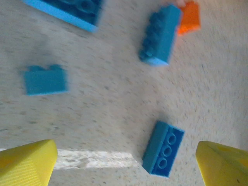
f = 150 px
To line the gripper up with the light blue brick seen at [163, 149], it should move forty-five millimetres right and seventy-three millimetres down.
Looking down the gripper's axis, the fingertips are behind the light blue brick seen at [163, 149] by sixty-six millimetres.
